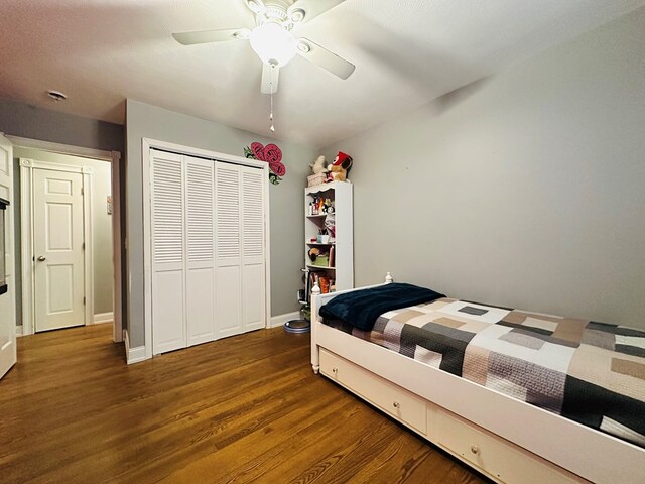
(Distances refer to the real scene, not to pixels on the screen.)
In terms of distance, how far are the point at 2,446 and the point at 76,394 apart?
0.51 meters

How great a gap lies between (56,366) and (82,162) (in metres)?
2.69

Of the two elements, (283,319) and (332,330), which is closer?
(332,330)

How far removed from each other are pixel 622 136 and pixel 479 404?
5.93 ft

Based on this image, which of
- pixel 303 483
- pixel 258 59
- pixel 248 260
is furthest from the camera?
pixel 248 260

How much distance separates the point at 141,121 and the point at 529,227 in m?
3.43

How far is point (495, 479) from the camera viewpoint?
1.15 metres

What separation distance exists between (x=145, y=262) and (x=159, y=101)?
1515mm

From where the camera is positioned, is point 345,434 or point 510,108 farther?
point 510,108

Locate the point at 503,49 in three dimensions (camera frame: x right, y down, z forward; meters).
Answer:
(1.26, -1.33, 1.81)

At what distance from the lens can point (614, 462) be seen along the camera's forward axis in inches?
34.3

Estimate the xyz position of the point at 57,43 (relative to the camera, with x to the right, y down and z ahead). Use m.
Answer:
(-1.72, -1.29, 1.70)

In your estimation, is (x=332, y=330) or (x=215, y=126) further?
(x=215, y=126)

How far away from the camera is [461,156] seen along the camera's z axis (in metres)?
2.29

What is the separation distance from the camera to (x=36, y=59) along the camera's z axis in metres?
1.84

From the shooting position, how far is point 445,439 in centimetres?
133

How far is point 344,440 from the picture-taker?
1.45m

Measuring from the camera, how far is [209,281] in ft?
9.38

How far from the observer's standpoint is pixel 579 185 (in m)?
1.72

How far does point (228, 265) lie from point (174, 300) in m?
0.64

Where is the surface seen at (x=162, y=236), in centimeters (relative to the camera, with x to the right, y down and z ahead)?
(-158, -5, 258)

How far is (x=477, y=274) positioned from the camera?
7.24ft

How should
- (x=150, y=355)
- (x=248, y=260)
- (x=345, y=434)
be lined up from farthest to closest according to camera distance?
1. (x=248, y=260)
2. (x=150, y=355)
3. (x=345, y=434)
